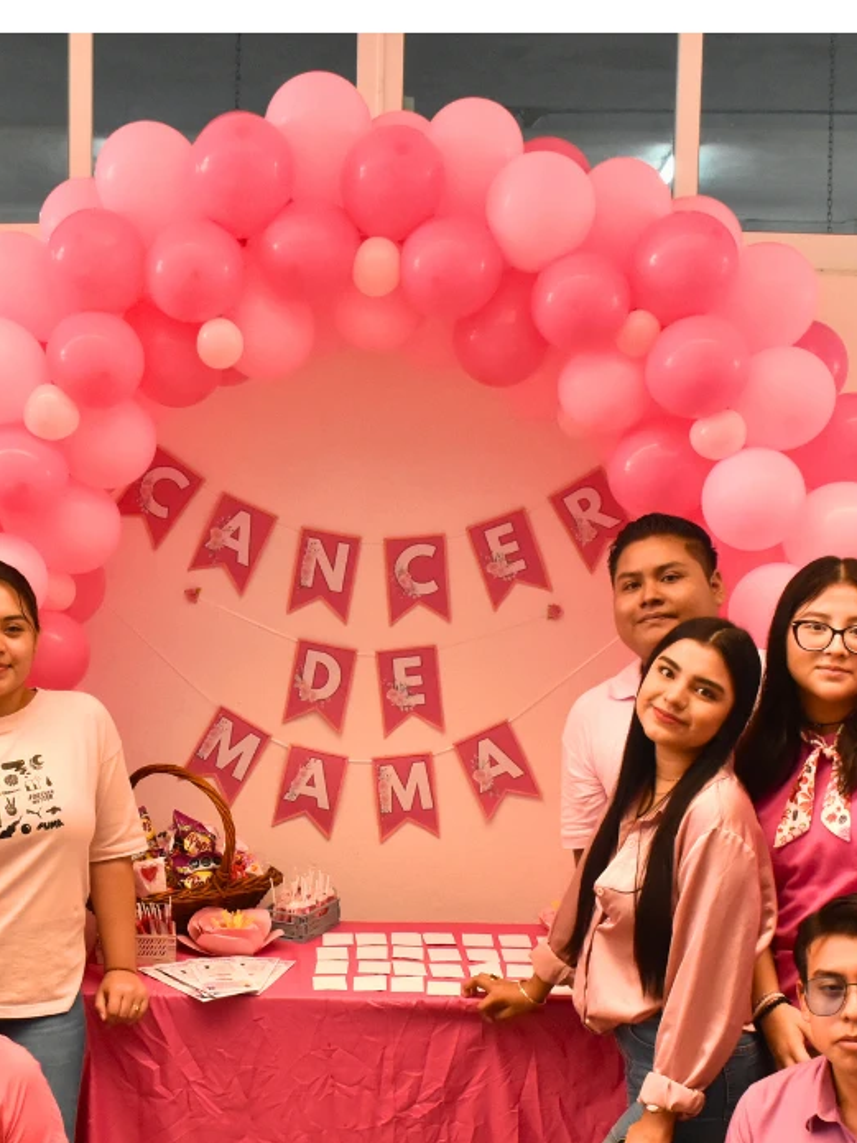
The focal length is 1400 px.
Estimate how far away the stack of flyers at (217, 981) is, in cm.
259.0
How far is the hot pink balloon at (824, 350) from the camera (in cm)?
263.9
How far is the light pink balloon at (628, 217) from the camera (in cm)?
248.6
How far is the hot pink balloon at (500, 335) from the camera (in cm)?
258.0
